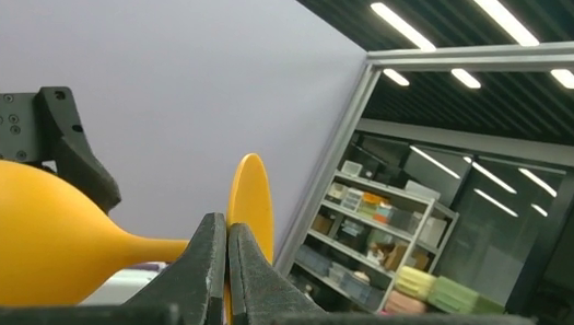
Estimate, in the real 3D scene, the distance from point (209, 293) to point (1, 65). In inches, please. Around 28.6 in, point to point.
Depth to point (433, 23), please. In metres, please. It's about 3.208 m away.
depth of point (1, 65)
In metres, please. The camera is 0.657 m from point (1, 65).
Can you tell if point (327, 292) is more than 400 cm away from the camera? yes
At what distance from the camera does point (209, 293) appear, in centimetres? Roughly 8.4 cm from the viewpoint.
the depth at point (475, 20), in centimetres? Point (475, 20) sits about 295.6 cm away.
